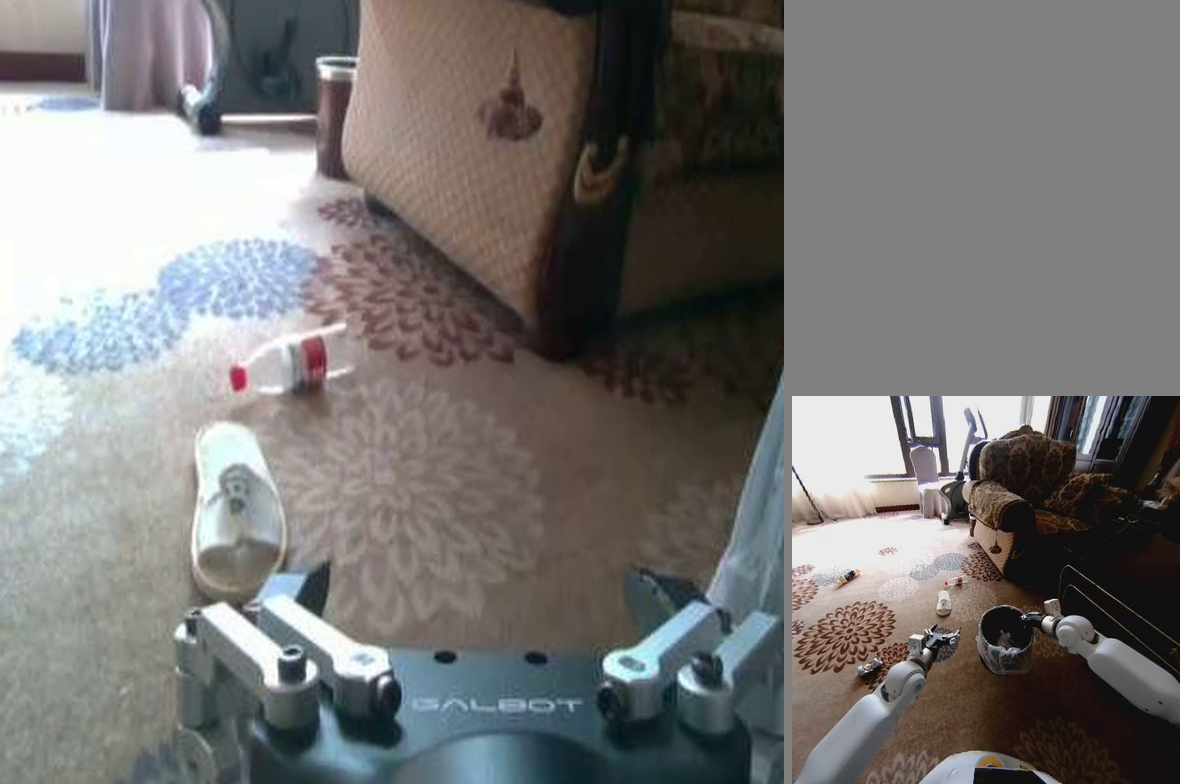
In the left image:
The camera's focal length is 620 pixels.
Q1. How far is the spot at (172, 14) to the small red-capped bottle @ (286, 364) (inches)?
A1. 77.1 inches

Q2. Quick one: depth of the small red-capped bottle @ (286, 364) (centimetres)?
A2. 98.9 centimetres

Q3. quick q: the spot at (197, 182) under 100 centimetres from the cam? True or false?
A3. false

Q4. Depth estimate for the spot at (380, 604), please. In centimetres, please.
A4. 69.4 centimetres

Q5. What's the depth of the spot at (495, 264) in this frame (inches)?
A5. 45.3 inches

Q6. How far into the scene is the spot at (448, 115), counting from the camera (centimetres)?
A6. 128.1 centimetres

